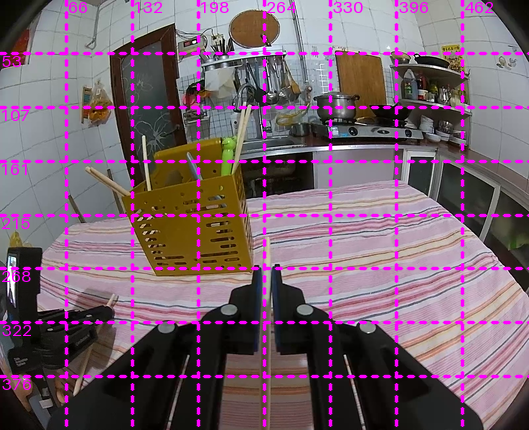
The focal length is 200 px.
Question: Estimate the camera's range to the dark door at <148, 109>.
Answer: 127.2 centimeters

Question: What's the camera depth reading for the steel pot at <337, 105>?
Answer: 98.2 centimeters

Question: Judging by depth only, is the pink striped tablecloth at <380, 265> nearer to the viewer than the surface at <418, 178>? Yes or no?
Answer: Yes

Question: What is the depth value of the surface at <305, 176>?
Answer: 109.9 centimeters

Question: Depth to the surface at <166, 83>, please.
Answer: 117.6 centimeters

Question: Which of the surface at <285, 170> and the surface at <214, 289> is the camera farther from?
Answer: The surface at <285, 170>

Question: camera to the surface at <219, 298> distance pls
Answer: 21.7 centimeters

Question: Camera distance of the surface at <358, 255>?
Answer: 24.6 centimeters

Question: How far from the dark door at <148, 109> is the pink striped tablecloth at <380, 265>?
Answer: 176.3 centimeters

